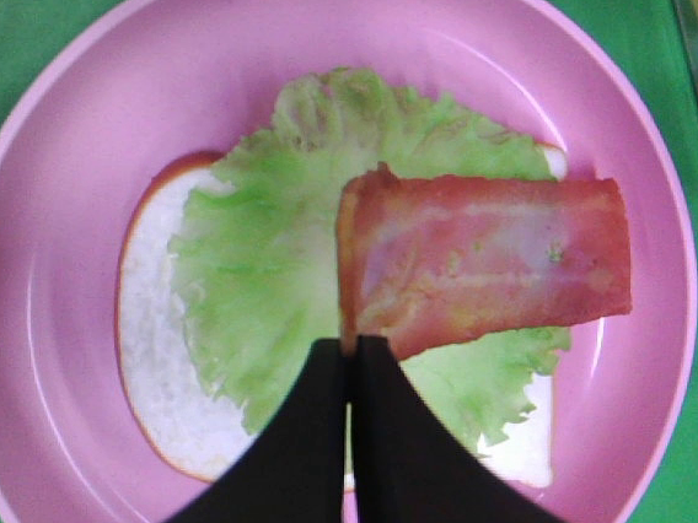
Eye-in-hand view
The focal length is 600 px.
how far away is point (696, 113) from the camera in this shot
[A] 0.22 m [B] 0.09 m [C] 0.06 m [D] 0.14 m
[A] 0.22 m
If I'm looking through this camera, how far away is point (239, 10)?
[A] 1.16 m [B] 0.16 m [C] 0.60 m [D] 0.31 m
[B] 0.16 m
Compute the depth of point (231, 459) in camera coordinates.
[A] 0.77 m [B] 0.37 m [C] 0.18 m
[C] 0.18 m
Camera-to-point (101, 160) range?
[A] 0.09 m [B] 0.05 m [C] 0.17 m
[C] 0.17 m
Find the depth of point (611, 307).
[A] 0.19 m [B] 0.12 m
[A] 0.19 m
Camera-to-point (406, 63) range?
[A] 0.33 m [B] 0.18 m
[B] 0.18 m
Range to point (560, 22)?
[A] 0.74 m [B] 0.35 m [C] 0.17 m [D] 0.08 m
[C] 0.17 m
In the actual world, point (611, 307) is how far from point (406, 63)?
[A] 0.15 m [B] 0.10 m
[B] 0.10 m
